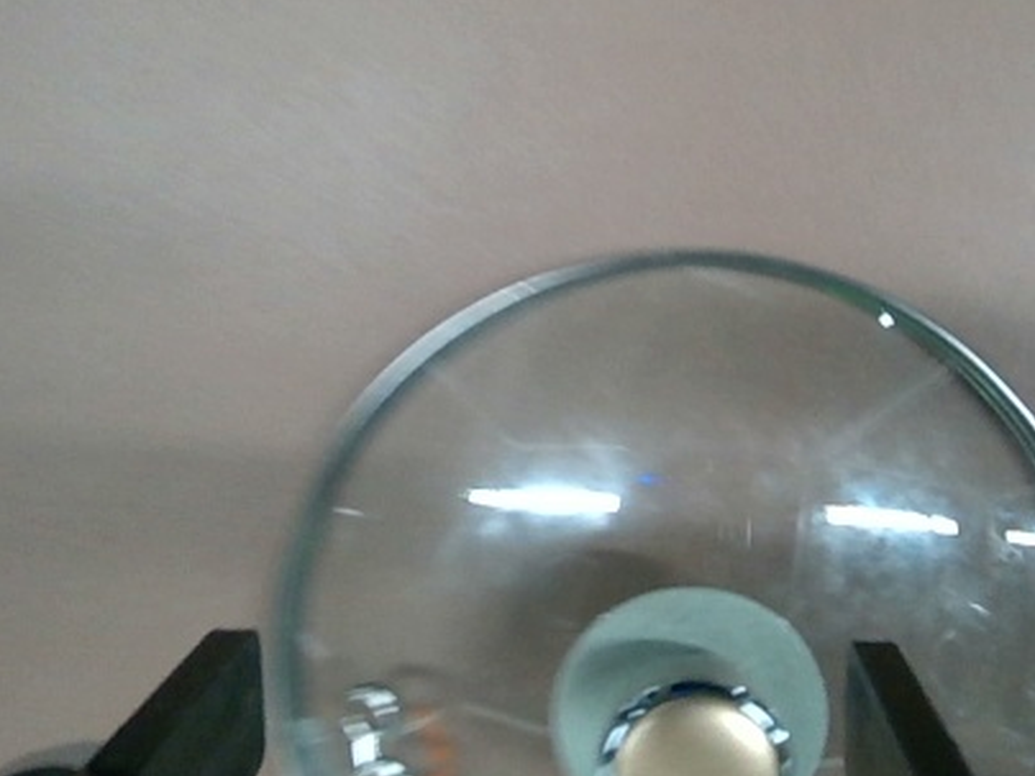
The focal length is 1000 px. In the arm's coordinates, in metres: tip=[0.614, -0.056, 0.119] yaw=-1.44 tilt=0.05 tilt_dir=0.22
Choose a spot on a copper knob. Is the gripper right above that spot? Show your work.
Copper knob: pixel (692, 767)
Spot straight below the gripper: (585, 515)
Gap right in the image ≈ 0.026 m
Gap up in the image ≈ -0.045 m
Image right, in the arm's axes = (cos(yaw), sin(yaw)) = (cos(-1.44), sin(-1.44)) = (0.130, -0.991)
Image up, in the arm's axes = (-sin(yaw), cos(yaw)) = (0.991, 0.130)
Move = gap right × image right + gap up × image up = 0.026 × (0.130, -0.991) + (-0.045) × (0.991, 0.130) = (-0.041, -0.032) m
New position = tip + move = (0.614, -0.056) + (-0.041, -0.032) = (0.573, -0.088) m
Distance to move = √((-0.041)² + (-0.032)²) = 0.052 m
Lined up (within 0.02 m)? 0.052 ≥ 0.02, so no
